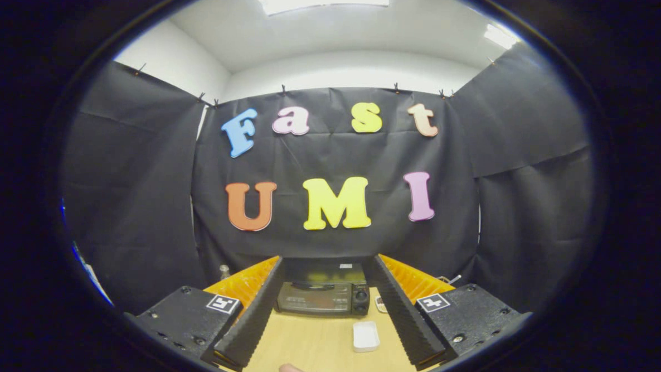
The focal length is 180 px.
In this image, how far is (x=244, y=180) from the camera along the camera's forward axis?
3.166ft

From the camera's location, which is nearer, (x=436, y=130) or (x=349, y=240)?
(x=349, y=240)

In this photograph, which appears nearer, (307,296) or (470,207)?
(307,296)

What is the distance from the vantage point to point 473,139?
860mm

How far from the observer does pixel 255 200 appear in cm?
94.0

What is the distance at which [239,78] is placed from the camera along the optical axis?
1.239 metres

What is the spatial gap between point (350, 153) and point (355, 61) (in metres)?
1.106

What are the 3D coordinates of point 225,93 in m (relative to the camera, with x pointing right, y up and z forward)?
(-0.964, 0.980, 1.217)

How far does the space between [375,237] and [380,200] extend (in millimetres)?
225

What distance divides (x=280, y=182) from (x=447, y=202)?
0.983m

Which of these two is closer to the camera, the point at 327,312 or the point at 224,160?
the point at 327,312

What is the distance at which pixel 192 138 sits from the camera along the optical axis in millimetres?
871

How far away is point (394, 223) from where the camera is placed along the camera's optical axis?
0.887 m

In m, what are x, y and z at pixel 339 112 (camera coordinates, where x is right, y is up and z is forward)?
(0.055, 0.532, 1.045)

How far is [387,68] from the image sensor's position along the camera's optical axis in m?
1.202

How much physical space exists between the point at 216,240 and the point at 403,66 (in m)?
2.196

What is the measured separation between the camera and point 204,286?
75.1cm
